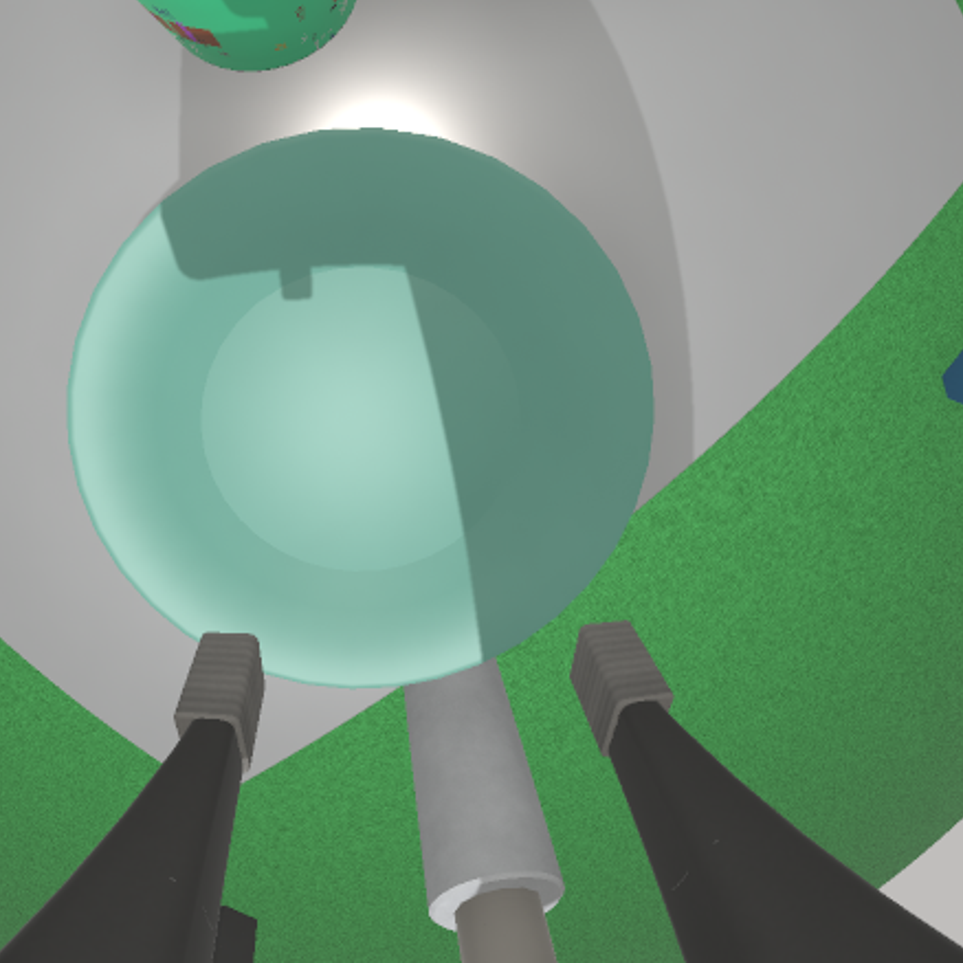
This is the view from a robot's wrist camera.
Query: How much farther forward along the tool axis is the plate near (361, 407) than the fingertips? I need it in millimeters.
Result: Close to 129 millimeters.
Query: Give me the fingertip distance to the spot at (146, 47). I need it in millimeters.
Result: The fingertips are 204 millimeters from the spot at (146, 47).
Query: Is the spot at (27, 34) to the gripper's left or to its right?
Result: Left, that's it.
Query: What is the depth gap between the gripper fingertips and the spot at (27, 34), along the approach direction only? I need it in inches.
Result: 5.2 inches.
